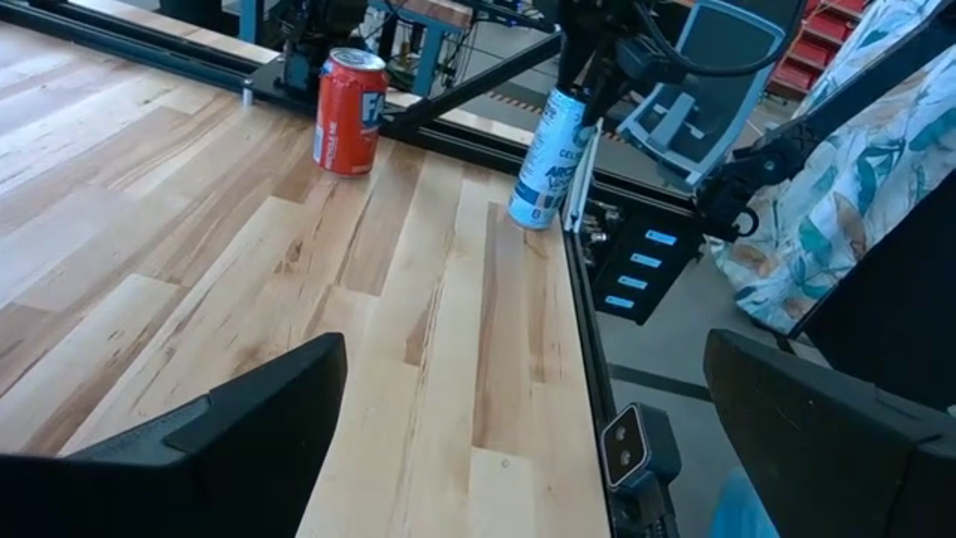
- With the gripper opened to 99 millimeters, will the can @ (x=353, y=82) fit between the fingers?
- yes
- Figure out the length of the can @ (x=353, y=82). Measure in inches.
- about 5.0 inches
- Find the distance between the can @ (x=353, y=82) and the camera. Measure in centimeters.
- about 47.2 centimeters
